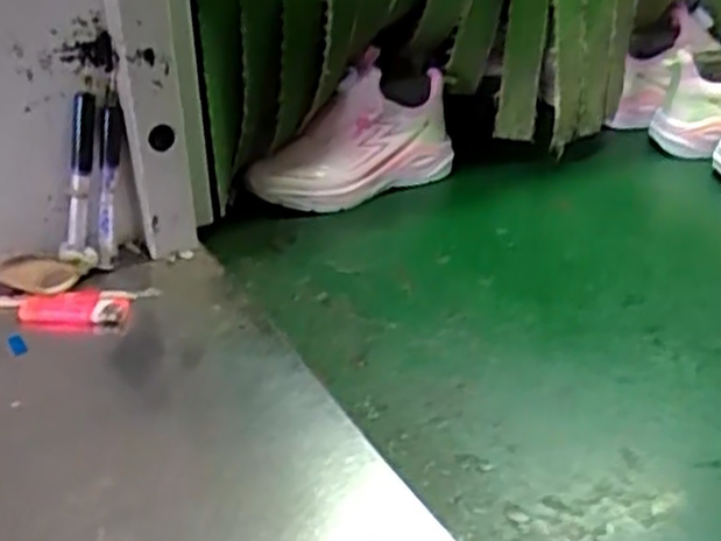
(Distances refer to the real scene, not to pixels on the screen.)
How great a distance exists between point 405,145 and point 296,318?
24.8cm

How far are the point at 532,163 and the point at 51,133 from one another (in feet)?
1.70

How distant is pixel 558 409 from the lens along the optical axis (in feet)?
2.04

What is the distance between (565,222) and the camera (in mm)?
879

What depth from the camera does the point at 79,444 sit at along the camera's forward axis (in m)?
0.56

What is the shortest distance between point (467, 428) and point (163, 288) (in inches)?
11.02

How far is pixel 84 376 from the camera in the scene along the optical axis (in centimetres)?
64.2

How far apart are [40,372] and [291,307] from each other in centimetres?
22.4

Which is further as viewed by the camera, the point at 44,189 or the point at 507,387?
the point at 44,189

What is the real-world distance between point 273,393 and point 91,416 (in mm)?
119

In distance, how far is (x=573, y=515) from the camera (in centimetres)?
53.7

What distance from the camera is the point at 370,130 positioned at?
0.88 meters

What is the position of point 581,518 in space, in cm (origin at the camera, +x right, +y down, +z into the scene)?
(13.0, 14.6, 53.5)

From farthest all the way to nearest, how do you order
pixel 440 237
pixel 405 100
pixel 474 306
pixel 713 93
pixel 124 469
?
pixel 713 93 → pixel 405 100 → pixel 440 237 → pixel 474 306 → pixel 124 469

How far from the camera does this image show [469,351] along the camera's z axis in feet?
2.21

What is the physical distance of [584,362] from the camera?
0.67 metres

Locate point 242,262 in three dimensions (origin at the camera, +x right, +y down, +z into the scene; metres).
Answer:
(-0.104, -0.007, 0.800)

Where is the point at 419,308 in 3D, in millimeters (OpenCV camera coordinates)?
(48, 31, 734)

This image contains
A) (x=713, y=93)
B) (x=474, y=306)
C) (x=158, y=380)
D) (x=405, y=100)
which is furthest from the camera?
(x=713, y=93)

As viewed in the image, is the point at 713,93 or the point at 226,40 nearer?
the point at 226,40

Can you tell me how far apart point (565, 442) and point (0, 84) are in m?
0.49

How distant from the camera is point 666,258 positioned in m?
0.84

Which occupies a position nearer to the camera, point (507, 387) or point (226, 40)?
point (507, 387)
